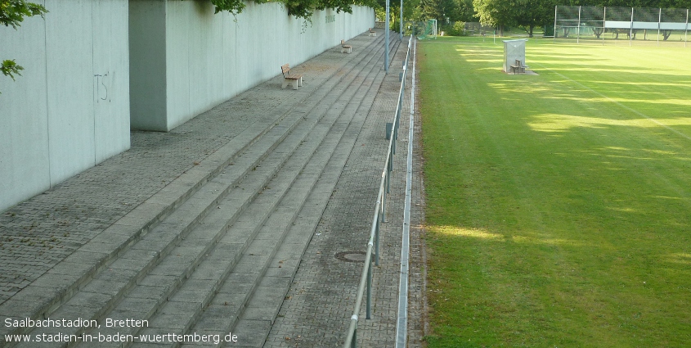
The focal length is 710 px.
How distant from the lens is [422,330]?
26.4 feet

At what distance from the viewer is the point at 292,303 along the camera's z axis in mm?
8352

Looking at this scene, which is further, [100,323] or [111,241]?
[111,241]

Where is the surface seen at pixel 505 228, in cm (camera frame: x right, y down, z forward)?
(273, 92, 1203)

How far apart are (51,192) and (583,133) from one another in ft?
50.8

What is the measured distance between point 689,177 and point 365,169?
7.28 meters

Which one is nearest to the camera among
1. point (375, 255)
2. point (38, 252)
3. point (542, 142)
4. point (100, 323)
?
point (100, 323)

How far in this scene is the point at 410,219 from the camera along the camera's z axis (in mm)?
12414

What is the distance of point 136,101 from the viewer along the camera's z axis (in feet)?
54.6

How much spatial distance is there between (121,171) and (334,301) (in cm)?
582

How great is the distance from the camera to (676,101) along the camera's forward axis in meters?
28.2

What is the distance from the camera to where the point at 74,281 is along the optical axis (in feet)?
24.3

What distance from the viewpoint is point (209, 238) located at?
375 inches

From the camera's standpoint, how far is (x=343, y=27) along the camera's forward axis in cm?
5572

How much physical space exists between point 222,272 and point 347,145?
9092 mm

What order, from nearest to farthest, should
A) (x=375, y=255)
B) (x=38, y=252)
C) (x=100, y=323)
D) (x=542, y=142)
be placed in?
(x=100, y=323)
(x=38, y=252)
(x=375, y=255)
(x=542, y=142)

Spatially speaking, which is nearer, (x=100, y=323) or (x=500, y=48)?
(x=100, y=323)

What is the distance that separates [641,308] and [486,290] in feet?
6.25

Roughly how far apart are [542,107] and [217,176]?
1704cm

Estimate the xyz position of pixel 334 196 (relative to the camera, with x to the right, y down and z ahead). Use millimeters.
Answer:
(-211, 406, 13016)

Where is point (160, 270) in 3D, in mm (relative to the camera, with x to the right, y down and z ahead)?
(-2190, 1143, 8383)

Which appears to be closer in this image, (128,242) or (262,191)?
(128,242)

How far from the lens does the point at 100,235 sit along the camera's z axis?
8.90m
